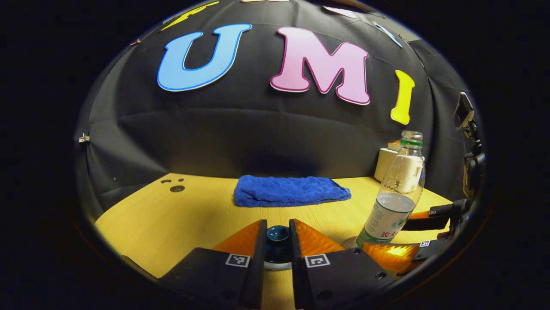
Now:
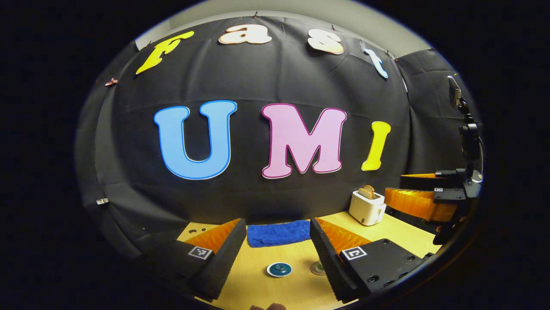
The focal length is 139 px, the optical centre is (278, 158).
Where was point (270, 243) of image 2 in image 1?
[267, 199]
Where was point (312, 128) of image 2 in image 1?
[332, 51]
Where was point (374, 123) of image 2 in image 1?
[397, 70]
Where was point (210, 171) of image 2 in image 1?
[205, 78]
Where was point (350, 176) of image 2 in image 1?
[379, 123]
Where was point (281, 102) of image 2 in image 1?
[298, 27]
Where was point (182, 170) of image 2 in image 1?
[172, 82]
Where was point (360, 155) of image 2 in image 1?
[388, 99]
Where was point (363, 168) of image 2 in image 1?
[393, 115]
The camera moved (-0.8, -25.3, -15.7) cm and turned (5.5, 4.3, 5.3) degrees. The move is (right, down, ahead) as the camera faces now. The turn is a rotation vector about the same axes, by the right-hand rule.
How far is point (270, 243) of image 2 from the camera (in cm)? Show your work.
Same point in image 1: (267, 199)
Lens distortion: too large to triangulate
Depth ~ 48.5 cm
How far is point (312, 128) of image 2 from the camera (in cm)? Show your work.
Same point in image 1: (332, 51)
Lens distortion: too large to triangulate
Depth ~ 50.3 cm
